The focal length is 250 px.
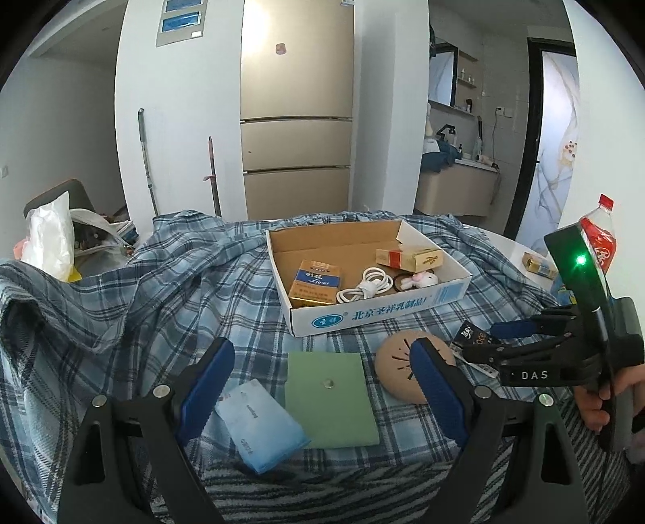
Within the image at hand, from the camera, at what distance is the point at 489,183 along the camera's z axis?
146.9 centimetres

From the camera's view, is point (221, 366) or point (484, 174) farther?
point (484, 174)

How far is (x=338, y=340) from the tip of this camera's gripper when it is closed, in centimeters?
12.4

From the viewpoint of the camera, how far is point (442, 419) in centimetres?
7.0

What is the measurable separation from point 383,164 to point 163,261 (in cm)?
131.8

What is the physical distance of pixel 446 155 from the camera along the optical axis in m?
1.253

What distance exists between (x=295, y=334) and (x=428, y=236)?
34.6 centimetres

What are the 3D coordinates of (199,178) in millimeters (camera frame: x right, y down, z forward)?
(-817, -620, 1417)

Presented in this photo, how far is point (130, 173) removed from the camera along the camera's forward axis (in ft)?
3.996

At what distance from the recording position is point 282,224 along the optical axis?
46.2cm

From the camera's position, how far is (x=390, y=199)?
141.4 cm

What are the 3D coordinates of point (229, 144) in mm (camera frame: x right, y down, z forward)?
(-591, -813, 1355)

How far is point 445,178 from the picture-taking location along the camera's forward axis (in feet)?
4.500

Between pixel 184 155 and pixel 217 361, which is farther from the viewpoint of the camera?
pixel 184 155

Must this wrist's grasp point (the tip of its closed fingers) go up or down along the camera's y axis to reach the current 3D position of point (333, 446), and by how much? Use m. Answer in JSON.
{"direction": "down", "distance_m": 0.092}

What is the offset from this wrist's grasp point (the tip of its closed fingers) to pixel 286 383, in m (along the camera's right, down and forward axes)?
(-0.030, 0.058, 0.061)

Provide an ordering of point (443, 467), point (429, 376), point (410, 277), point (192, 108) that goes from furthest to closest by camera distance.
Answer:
point (192, 108), point (410, 277), point (443, 467), point (429, 376)

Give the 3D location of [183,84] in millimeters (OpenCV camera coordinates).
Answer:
(-870, -1168, 1028)

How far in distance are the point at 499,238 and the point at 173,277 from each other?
0.697 metres

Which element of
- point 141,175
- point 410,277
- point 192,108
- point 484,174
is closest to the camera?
point 410,277

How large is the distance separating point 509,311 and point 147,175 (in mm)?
1892

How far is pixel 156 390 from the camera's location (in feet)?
0.210

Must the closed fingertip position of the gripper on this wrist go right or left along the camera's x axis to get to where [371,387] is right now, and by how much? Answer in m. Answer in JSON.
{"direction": "right", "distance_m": 0.043}

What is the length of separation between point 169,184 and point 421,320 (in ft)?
5.645

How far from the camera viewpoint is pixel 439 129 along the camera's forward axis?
63.18 inches

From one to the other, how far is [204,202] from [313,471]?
1.714 meters
